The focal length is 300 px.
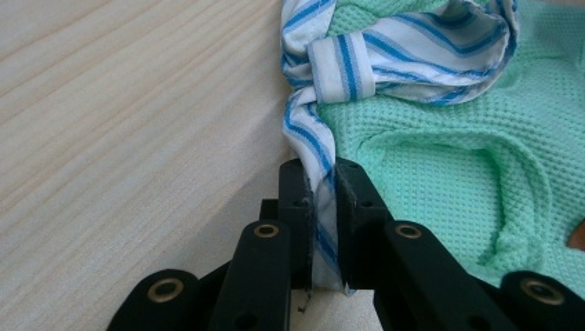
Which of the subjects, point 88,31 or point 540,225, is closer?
point 540,225

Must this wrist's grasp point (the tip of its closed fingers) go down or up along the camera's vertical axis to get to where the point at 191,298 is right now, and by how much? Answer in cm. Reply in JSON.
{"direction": "down", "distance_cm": 1.7}

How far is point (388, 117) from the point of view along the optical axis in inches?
3.96

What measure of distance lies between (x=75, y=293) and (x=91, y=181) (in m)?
0.037

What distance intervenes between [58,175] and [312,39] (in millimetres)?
103

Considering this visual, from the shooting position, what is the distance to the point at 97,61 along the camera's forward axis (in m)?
0.124

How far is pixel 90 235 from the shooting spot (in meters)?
0.101

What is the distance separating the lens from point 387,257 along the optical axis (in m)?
0.066

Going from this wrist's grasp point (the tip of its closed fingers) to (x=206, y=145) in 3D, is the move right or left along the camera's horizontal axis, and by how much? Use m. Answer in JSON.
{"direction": "left", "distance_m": 0.043}

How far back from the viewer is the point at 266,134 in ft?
0.399

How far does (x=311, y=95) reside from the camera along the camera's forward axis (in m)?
0.100

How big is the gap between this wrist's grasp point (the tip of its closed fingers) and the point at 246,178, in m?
0.027

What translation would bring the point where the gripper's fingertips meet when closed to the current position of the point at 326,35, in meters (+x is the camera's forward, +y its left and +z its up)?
(0.002, -0.003, 0.058)

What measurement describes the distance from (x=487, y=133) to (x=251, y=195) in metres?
0.085

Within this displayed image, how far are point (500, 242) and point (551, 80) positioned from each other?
0.078 meters

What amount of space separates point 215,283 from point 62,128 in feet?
0.311

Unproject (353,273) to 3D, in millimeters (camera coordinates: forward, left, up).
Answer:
(75, -15, -27)

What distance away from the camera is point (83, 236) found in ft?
0.331

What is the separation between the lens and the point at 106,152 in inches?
4.39

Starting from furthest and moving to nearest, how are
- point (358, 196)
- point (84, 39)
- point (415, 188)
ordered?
1. point (84, 39)
2. point (415, 188)
3. point (358, 196)

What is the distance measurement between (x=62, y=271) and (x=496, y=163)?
0.157 m

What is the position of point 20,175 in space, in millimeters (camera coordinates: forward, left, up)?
(105, 97, -4)

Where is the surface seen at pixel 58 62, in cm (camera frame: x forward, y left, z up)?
(12.2, 9.6, 4.2)

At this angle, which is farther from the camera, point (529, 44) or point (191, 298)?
point (529, 44)

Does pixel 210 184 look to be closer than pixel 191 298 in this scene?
No

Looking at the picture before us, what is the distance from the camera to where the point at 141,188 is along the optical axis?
109 mm

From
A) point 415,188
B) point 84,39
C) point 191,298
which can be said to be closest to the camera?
point 191,298
